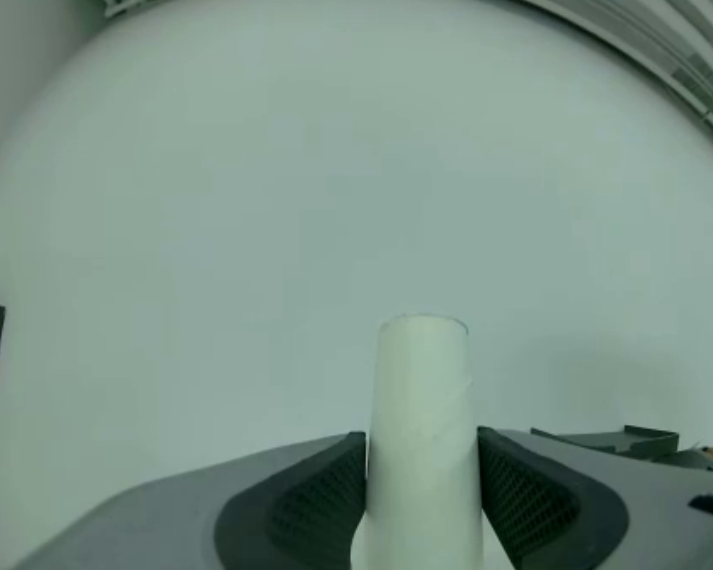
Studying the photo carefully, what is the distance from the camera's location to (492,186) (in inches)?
12.66

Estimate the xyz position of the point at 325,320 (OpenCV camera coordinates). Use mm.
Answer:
(-34, 39, 285)

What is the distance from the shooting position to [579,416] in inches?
8.58

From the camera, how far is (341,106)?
39.0cm

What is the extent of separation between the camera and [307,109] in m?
0.39

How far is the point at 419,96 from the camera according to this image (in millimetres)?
388

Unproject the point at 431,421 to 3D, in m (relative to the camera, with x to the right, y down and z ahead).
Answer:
(0.029, 0.055, 0.092)

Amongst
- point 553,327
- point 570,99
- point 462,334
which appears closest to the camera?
point 462,334

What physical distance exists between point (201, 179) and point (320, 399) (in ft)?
1.19

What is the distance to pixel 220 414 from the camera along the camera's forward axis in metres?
0.27

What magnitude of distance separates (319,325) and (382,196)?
0.18 m

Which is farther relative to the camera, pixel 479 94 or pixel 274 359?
pixel 479 94

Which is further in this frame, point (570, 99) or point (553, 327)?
point (570, 99)

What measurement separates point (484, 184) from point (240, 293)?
0.35m

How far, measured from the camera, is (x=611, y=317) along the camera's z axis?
248 mm

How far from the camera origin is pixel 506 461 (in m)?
0.07

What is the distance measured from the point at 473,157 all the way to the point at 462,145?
0.03 m

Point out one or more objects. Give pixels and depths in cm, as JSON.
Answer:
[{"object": "old tube", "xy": [422, 450], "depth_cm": 8.8}]
